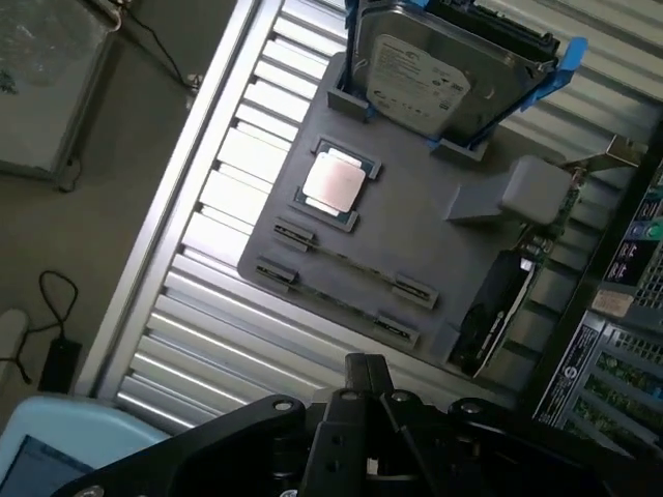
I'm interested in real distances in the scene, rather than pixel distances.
* **distance from the spot at (523, 408) to the spot at (178, 67):** 48.6 inches
* **the spot at (178, 67) camera range:** 46.5 inches
* **the spot at (523, 408) observed depth:** 13.3 inches
